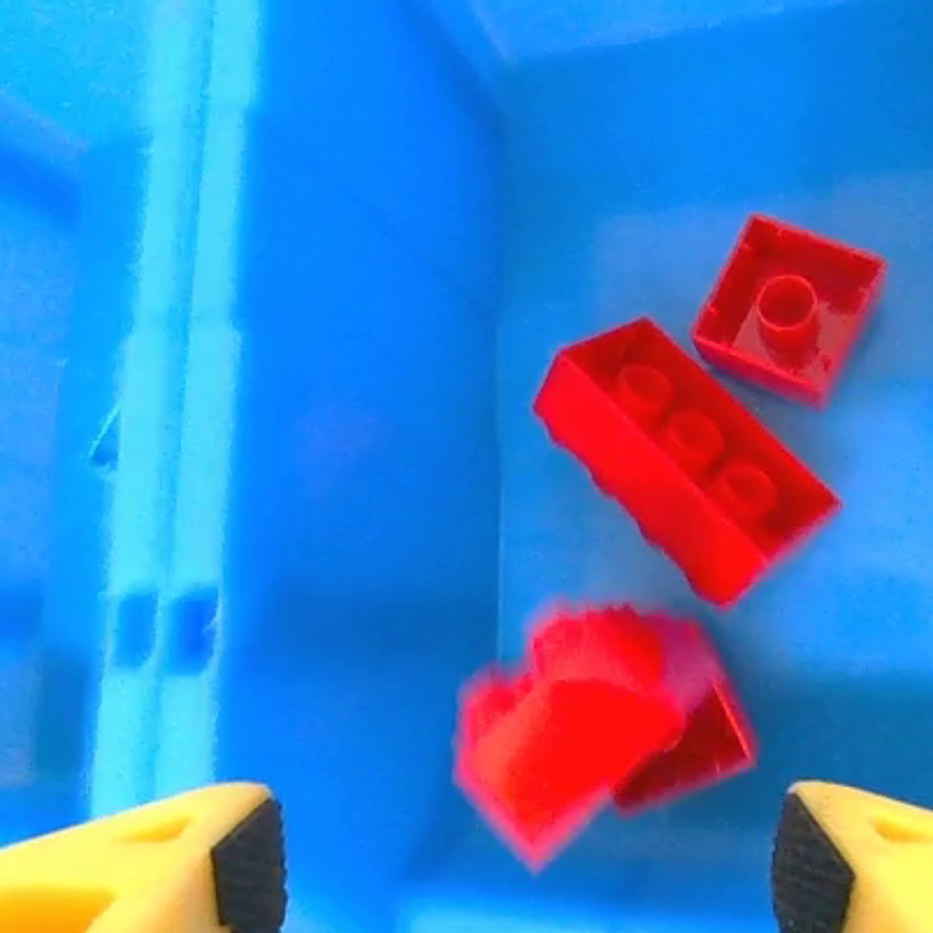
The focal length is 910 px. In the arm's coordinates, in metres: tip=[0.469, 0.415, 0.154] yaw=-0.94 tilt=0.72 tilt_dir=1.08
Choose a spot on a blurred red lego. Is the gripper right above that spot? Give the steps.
Blurred red lego: at (586, 725)
Where the gripper would land: (629, 772)
Offset right in the picture ≈ -0.006 m
Offset up in the picture ≈ 0.007 m
Picture right, in the arm's axes = (cos(yaw), sin(yaw)) = (cos(-0.94), sin(-0.94)) = (0.590, -0.808)
Picture up, in the arm's axes = (-sin(yaw), cos(yaw)) = (0.808, 0.590)
Move = offset right · picture right + offset up · picture up = -0.006 · (0.590, -0.808) + 0.007 · (0.808, 0.590) = (0.002, 0.009) m
Target = tip + move = (0.469, 0.415) + (0.002, 0.009) = (0.471, 0.424) m
Distance to move = √(0.002² + 0.009²) = 0.009 m
Lined up (within 0.02 m)? 0.009 < 0.02, so yes
